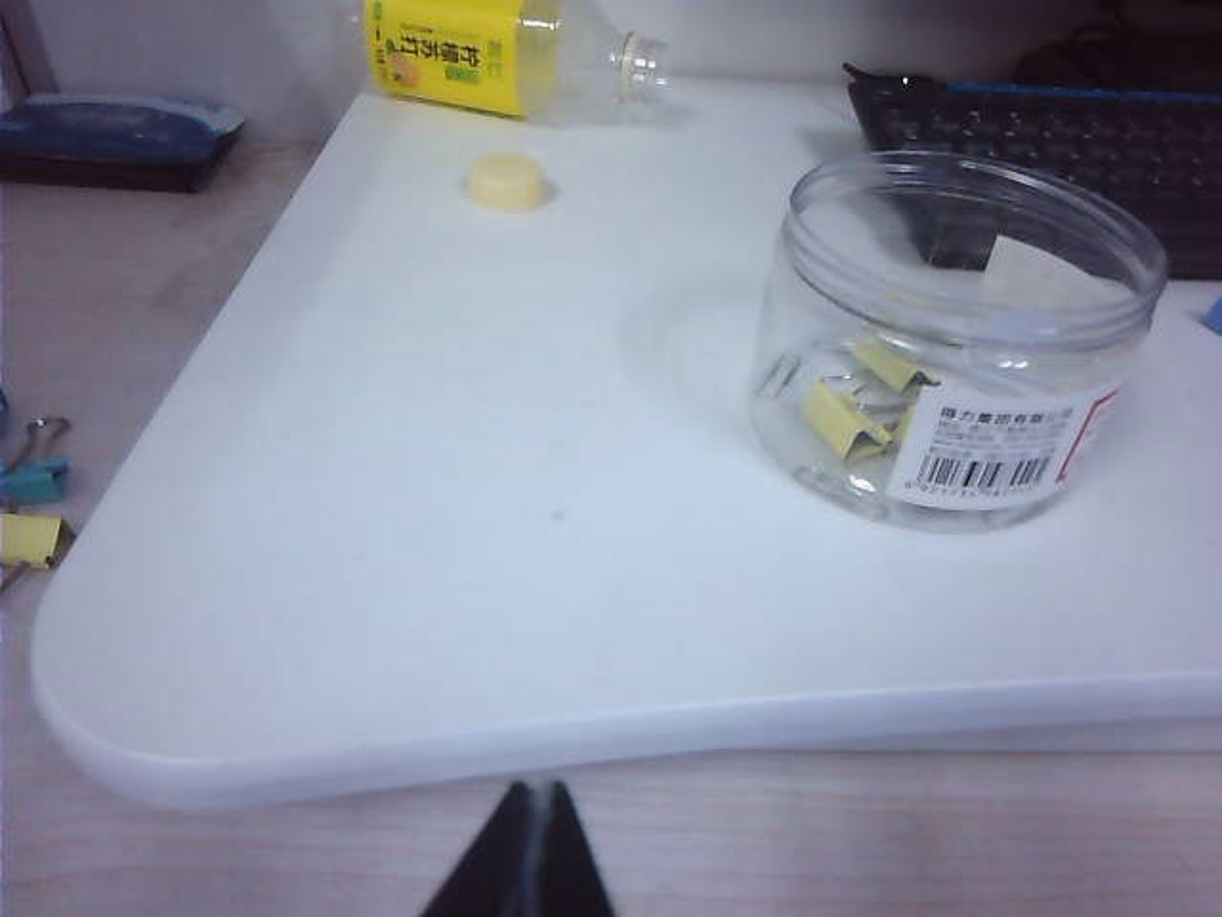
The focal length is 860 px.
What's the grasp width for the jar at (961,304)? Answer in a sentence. The true width of the jar at (961,304) is 9.2 centimeters.
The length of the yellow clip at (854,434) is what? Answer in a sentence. Based on the photo, the length of the yellow clip at (854,434) is estimated at 2.3 centimeters.
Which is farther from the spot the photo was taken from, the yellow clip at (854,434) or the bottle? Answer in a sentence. Of the yellow clip at (854,434) and the bottle, the one with the larger depth is the bottle.
